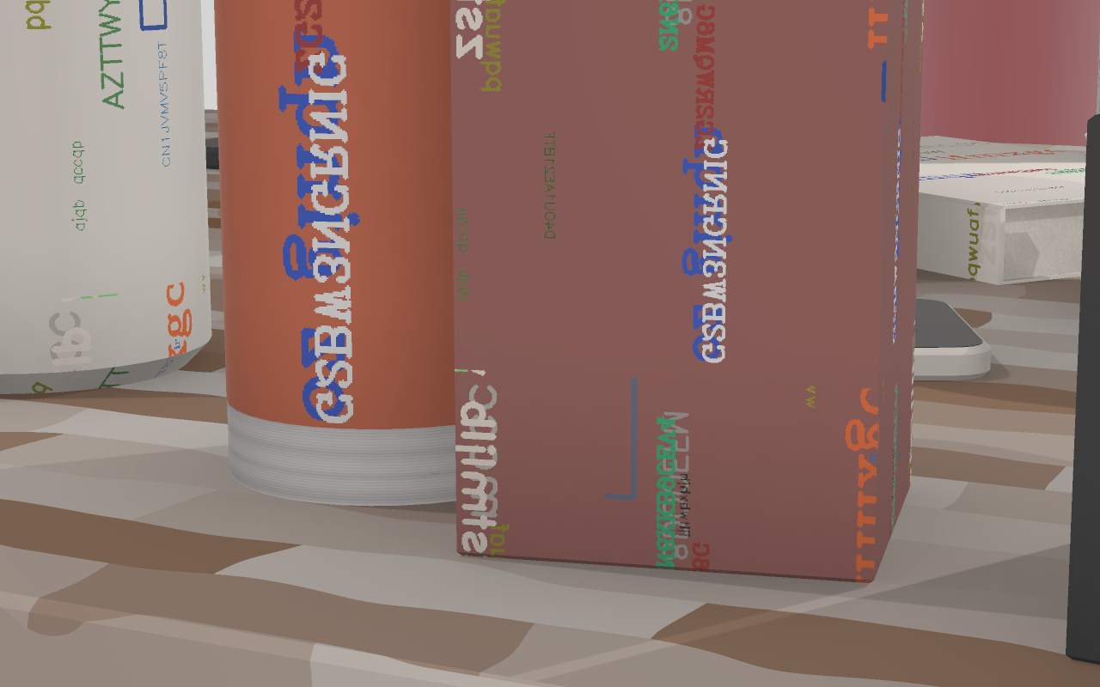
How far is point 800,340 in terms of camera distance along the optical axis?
14.54 inches

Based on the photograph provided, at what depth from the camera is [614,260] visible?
37.5 cm

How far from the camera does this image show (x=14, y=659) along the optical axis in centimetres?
37.1

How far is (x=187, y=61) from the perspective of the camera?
539mm

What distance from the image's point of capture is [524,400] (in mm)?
383

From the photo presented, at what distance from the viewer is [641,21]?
366mm

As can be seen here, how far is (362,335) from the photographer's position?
419 millimetres

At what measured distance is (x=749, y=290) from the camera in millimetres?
370

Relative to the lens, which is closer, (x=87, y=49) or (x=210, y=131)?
(x=87, y=49)

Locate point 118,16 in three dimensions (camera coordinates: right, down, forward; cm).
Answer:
(-10.0, -7.6, 51.7)

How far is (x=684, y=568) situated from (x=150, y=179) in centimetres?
20.4

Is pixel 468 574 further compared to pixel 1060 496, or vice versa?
pixel 1060 496

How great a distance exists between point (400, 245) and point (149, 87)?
0.441 feet

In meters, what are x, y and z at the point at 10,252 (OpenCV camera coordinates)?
(-0.125, -0.021, 0.516)

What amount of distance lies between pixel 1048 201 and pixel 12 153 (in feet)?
1.071

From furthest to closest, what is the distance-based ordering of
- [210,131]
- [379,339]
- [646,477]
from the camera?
1. [210,131]
2. [379,339]
3. [646,477]

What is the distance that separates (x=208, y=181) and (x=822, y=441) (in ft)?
2.047

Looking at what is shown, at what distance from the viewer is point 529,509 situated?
387 mm

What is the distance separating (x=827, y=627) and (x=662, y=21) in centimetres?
10.2

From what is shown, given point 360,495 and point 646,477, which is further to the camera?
point 360,495

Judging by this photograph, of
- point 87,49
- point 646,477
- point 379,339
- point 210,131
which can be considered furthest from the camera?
point 210,131

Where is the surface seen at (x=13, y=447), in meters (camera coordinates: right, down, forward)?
(-0.114, 0.022, 0.474)

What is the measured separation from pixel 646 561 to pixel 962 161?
447mm
